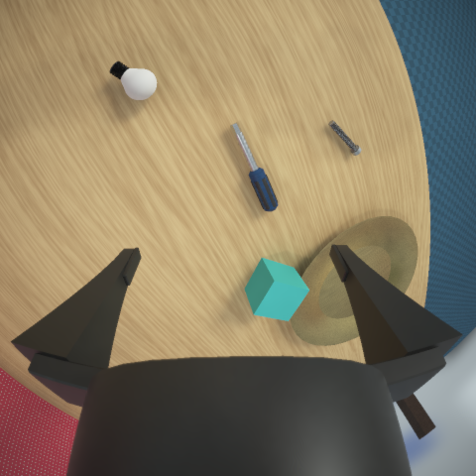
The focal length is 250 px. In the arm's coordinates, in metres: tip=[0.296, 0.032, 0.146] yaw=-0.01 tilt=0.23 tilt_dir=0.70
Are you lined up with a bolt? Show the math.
Bolt: pixel (345, 138)
Going straight down, the gripper lands at: (203, 168)
Error right in the image ≈ 0.151 m
Error up in the image ≈ 0.033 m
Image right, in the arm's axes = (cos(yaw), sin(yaw)) = (cos(-0.01), sin(-0.01)) = (1.000, -0.010)
Image up, in the arm's axes = (-sin(yaw), cos(yaw)) = (0.010, 1.000)
Move = error right × image right + error up × image up = 0.151 × (1.000, -0.010) + 0.033 × (0.010, 1.000) = (0.151, 0.031) m
Goal = tip + move = (0.296, 0.032) + (0.151, 0.031) = (0.447, 0.063) m
Length of the move = √(0.151² + 0.031²) = 0.154 m
Lined up (within 0.02 m)? 0.154 ≥ 0.02, so no
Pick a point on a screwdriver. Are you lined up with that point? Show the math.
Screwdriver: pixel (256, 174)
Going straight down, the gripper lands at: (203, 168)
Error right in the image ≈ 0.049 m
Error up in the image ≈ -0.006 m
Image right, in the arm's axes = (cos(yaw), sin(yaw)) = (cos(-0.01), sin(-0.01)) = (1.000, -0.010)
Image up, in the arm's axes = (-sin(yaw), cos(yaw)) = (0.010, 1.000)
Move = error right × image right + error up × image up = 0.049 × (1.000, -0.010) + (-0.006) × (0.010, 1.000) = (0.049, -0.006) m
Goal = tip + move = (0.296, 0.032) + (0.049, -0.006) = (0.345, 0.026) m
Length of the move = √(0.049² + (-0.006)²) = 0.049 m
Lined up (within 0.02 m)? 0.049 ≥ 0.02, so no
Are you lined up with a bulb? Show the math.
Bulb: pixel (135, 80)
Going straight down, the gripper lands at: (203, 168)
Error right in the image ≈ -0.055 m
Error up in the image ≈ 0.086 m
Image right, in the arm's axes = (cos(yaw), sin(yaw)) = (cos(-0.01), sin(-0.01)) = (1.000, -0.010)
Image up, in the arm's axes = (-sin(yaw), cos(yaw)) = (0.010, 1.000)
Move = error right × image right + error up × image up = -0.055 × (1.000, -0.010) + 0.086 × (0.010, 1.000) = (-0.054, 0.087) m
Goal = tip + move = (0.296, 0.032) + (-0.054, 0.087) = (0.242, 0.119) m
Length of the move = √((-0.054)² + 0.087²) = 0.102 m
Lined up (within 0.02 m)? 0.102 ≥ 0.02, so no
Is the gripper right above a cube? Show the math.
Cube: pixel (275, 290)
Going straight down, the gripper lands at: (203, 168)
Error right in the image ≈ 0.063 m
Error up in the image ≈ -0.120 m
Image right, in the arm's axes = (cos(yaw), sin(yaw)) = (cos(-0.01), sin(-0.01)) = (1.000, -0.010)
Image up, in the arm's axes = (-sin(yaw), cos(yaw)) = (0.010, 1.000)
Move = error right × image right + error up × image up = 0.063 × (1.000, -0.010) + (-0.120) × (0.010, 1.000) = (0.062, -0.121) m
Goal = tip + move = (0.296, 0.032) + (0.062, -0.121) = (0.358, -0.089) m
Length of the move = √(0.062² + (-0.121)²) = 0.136 m
Lined up (within 0.02 m)? 0.136 ≥ 0.02, so no
